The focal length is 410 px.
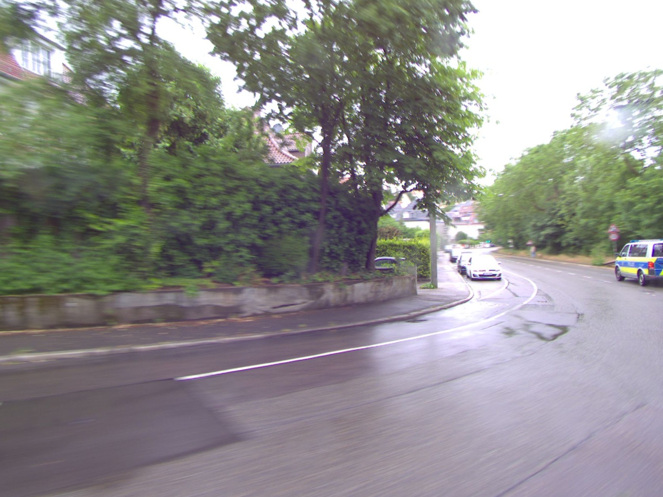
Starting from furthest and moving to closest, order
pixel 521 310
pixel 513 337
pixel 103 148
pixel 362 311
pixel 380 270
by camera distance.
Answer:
1. pixel 380 270
2. pixel 521 310
3. pixel 362 311
4. pixel 103 148
5. pixel 513 337

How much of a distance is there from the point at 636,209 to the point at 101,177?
116 feet

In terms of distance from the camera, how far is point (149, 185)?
789cm

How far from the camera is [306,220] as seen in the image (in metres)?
11.2

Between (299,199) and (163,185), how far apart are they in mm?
3582

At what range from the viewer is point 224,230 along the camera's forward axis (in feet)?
32.4

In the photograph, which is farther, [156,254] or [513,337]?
[156,254]

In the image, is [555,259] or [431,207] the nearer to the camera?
[431,207]

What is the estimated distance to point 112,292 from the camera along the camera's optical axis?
7.93m

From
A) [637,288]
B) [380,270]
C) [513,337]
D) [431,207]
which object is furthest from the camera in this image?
[637,288]

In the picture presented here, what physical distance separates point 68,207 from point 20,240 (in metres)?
1.10

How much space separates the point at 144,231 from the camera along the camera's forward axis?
8.48 metres

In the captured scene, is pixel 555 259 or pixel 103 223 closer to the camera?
pixel 103 223

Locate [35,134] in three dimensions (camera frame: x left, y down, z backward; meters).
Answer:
(5.46, -2.02, -7.50)

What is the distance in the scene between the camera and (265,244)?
1056 centimetres

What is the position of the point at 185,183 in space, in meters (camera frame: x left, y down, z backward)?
(3.22, -1.36, -9.02)

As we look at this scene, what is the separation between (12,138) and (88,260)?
2.54 m

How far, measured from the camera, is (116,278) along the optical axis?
322 inches

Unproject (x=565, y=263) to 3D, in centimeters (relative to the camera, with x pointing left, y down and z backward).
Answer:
(-2008, 120, -3623)

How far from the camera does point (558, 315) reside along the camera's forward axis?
35.6ft

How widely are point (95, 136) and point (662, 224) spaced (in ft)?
109

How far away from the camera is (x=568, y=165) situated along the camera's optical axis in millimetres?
48057

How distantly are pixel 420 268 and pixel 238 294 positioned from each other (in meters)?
16.7
